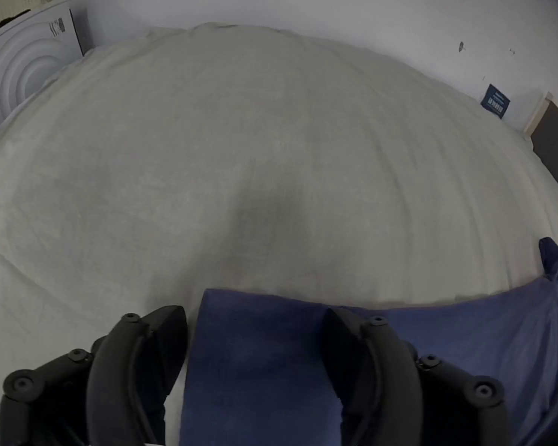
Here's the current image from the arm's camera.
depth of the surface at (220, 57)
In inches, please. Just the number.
11.0
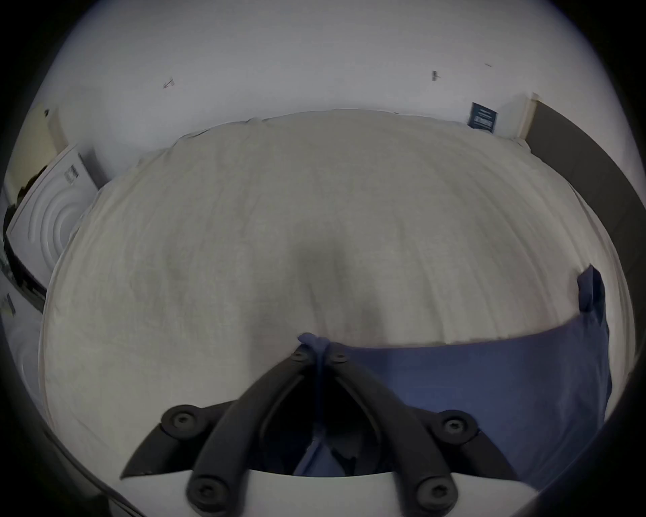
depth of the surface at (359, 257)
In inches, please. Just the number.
6.1
